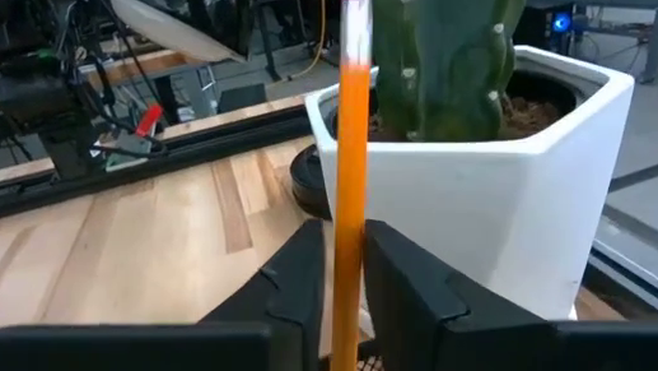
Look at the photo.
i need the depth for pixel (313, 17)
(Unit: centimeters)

About 396.1 cm.

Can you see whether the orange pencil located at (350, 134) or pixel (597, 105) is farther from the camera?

Pixel (597, 105).

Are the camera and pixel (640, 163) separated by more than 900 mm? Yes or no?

Yes.

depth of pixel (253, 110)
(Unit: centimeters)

About 65.8 cm.

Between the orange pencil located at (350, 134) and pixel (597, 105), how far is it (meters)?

About 0.110 m.

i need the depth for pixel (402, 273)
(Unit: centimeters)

About 7.8 cm.

